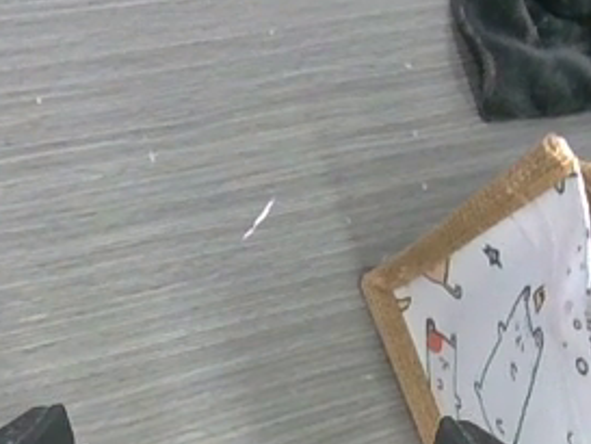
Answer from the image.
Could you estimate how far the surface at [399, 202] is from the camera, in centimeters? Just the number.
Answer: 40.9
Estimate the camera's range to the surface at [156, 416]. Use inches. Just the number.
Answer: 13.8
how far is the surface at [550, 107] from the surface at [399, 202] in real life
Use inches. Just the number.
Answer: 3.7
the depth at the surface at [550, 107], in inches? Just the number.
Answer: 17.0
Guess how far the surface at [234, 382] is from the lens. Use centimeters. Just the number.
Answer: 36.3
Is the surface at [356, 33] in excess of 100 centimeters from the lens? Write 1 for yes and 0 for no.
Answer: 0
